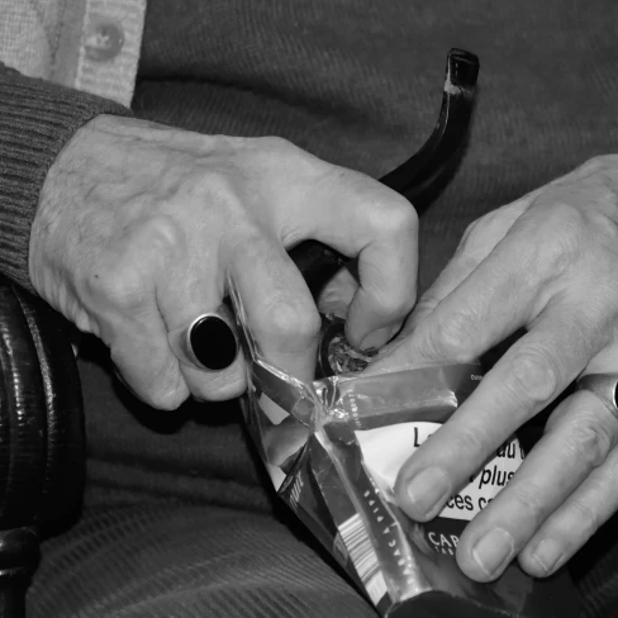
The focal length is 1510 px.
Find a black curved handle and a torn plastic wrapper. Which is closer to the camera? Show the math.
Black curved handle: at (413, 167), depth: about 51.4 cm
Torn plastic wrapper: at (361, 486), depth: about 42.4 cm
Comparison: 42.4 < 51.4
Answer: torn plastic wrapper
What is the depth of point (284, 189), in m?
0.480
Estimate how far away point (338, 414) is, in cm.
42.9
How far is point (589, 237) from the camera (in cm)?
49.5
